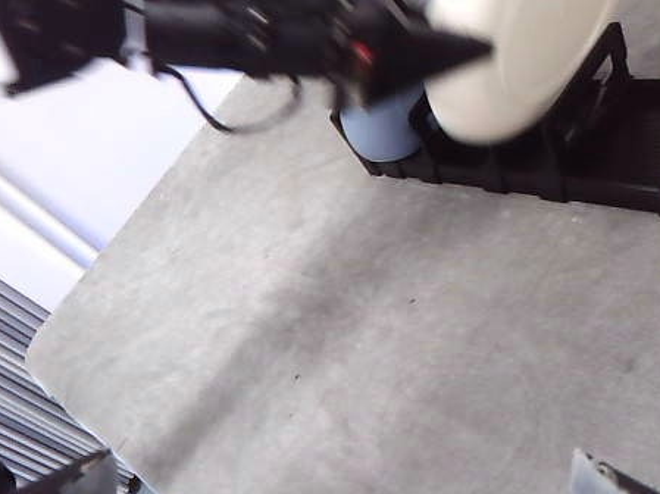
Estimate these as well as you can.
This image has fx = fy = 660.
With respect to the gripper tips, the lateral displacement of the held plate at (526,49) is 10.1 cm to the right.
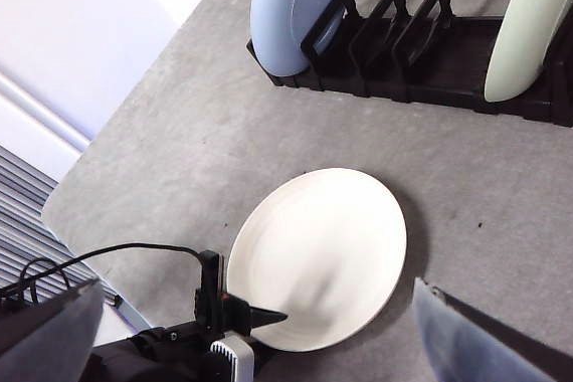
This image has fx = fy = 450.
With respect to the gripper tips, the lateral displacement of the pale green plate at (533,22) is 18.1 cm to the right.
